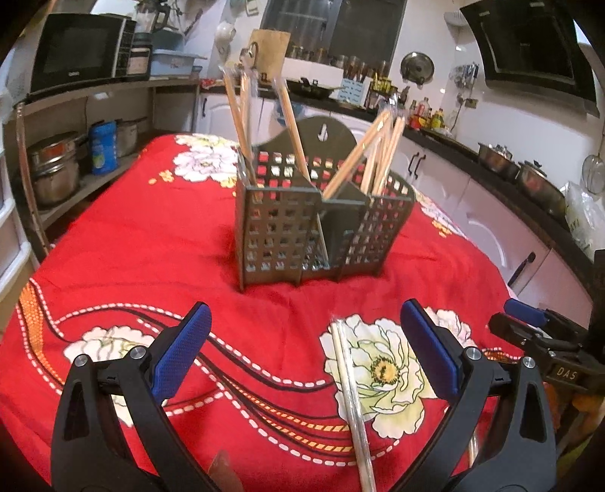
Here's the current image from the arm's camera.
Input: What's the z-distance of the slotted holder near (321, 223) from the camera?
Output: about 0.212 m
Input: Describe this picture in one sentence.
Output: In a kitchen, a gripper with blue pads reaches over a red floral cloth where wrapped chopsticks lie in front of a dark holder with more chopsticks in it.
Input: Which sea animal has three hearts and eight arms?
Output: An octopus
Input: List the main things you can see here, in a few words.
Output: chopsticks, holder, floral cloth, microwave, pots, cabinets, gripper
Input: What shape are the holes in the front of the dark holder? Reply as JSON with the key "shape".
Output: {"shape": "square"}
Input: How far does the red floral cloth near (159, 242) sit from the slotted holder near (321, 223)?
Output: about 0.187 m
Input: which is nearer, the spot at pixel (419, 335) or the red floral cloth near (159, 242)
Output: the spot at pixel (419, 335)
